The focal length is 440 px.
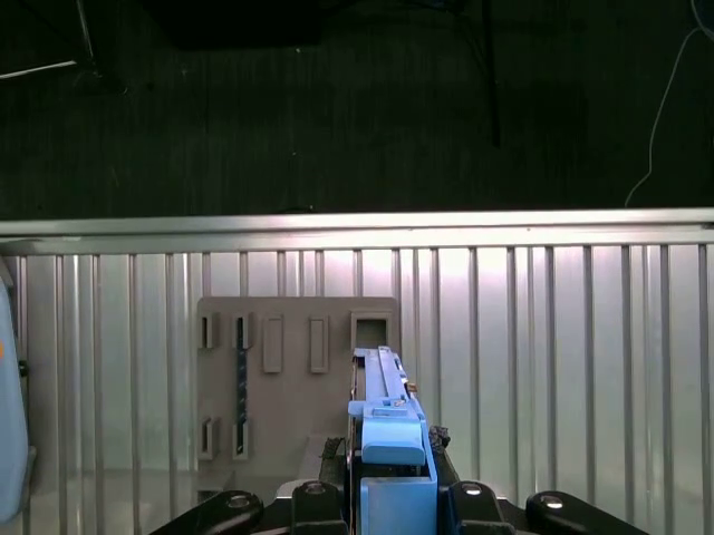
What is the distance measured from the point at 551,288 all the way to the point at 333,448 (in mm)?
380

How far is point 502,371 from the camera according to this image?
0.454m

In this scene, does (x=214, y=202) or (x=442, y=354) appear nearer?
(x=442, y=354)

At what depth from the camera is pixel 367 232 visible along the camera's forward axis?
0.458 meters

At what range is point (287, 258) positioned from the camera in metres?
0.458

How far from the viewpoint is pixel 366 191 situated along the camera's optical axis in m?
1.266

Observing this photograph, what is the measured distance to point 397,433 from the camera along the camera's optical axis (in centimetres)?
12.8

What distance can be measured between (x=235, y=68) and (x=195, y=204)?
1.347 feet

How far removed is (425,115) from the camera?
1.260 metres

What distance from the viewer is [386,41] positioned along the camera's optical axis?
1262mm

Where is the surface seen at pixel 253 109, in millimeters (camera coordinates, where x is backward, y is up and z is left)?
(-1269, 470, 298)

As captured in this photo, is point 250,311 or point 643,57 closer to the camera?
point 250,311

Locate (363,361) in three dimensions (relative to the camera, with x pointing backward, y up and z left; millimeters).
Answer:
(-229, -46, -3)

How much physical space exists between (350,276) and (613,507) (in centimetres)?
36.1

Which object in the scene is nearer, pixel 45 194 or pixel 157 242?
pixel 157 242

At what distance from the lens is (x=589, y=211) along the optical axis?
0.452 meters

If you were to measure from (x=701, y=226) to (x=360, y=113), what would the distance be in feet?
3.196

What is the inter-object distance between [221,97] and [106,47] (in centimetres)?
37.0

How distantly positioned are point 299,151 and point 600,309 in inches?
39.17

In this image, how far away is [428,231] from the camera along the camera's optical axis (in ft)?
1.498

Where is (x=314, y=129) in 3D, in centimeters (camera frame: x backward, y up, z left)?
(-126.7, 41.1, 12.4)
